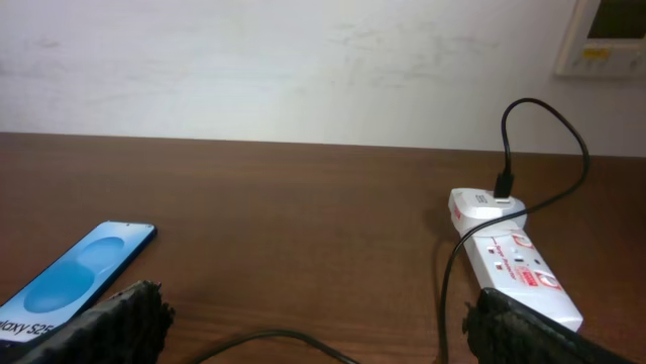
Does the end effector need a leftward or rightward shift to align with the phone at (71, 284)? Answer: left
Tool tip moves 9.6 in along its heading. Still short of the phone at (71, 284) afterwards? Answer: no
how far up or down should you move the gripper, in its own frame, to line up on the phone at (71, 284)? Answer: 5.8 in down
